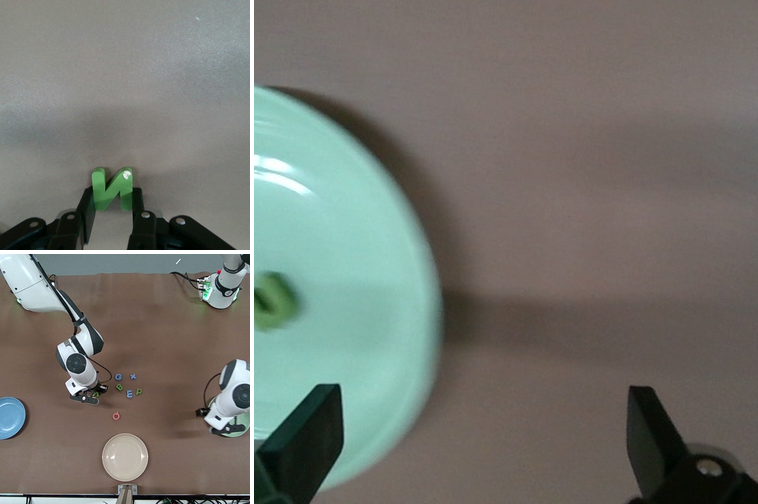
The horizontal and vertical correction to target the small green letter at (268,301) is four inches to the left and one inch up.
The approach depth from the fingertips to the small green letter at (268,301) is about three inches.
